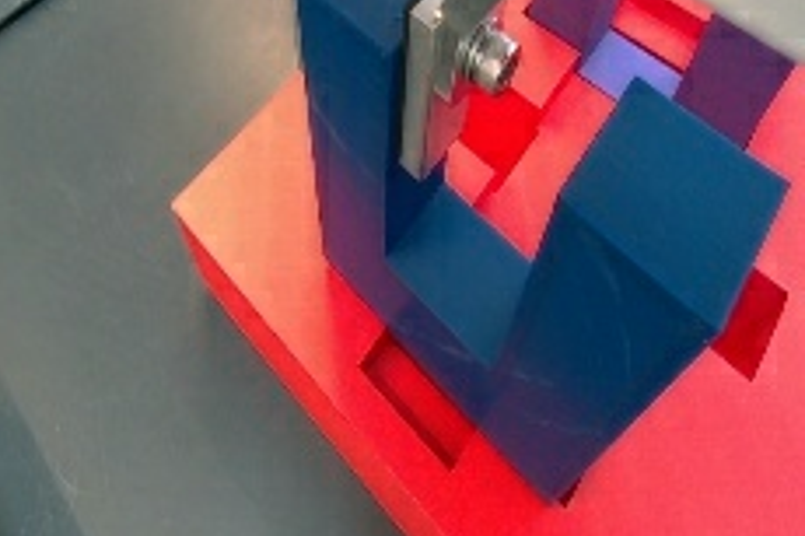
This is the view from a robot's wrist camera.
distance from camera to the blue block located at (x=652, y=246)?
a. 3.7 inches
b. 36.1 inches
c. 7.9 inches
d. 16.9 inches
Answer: a. 3.7 inches
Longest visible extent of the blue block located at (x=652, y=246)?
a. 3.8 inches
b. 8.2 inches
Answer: a. 3.8 inches
